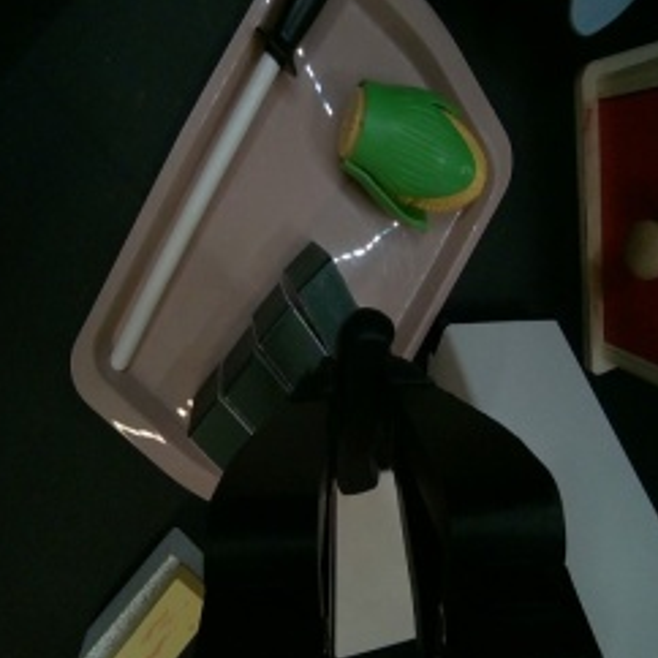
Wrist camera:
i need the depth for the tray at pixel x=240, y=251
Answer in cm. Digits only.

24.5

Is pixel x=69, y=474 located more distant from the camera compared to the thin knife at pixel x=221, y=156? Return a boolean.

True

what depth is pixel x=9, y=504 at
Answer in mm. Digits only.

248

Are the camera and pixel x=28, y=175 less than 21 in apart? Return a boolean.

True

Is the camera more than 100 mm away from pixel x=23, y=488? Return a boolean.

True

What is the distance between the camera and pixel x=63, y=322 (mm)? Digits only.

234

